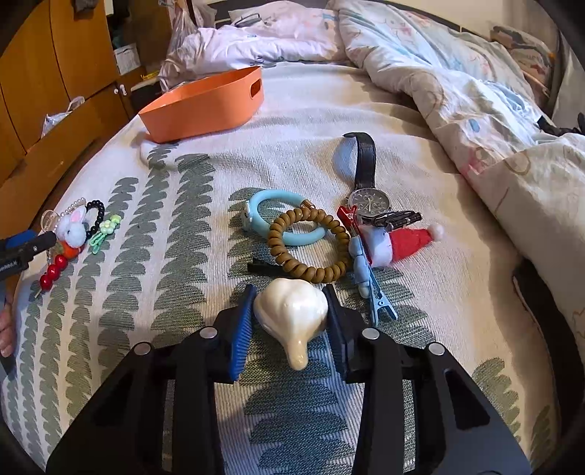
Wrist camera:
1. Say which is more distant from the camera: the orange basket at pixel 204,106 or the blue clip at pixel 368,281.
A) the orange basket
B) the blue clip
A)
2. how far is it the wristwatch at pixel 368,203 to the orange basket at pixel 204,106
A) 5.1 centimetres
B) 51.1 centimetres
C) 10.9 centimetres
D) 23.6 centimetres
D)
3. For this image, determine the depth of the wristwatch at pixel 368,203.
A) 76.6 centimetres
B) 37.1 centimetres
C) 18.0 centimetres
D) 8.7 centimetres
C)
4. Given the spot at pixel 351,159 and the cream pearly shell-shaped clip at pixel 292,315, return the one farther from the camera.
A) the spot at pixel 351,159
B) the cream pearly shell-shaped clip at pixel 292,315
A)
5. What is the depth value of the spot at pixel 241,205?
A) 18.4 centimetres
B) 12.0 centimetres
A)
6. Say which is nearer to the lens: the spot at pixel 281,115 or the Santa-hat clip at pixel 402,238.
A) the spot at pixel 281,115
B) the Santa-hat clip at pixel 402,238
B)
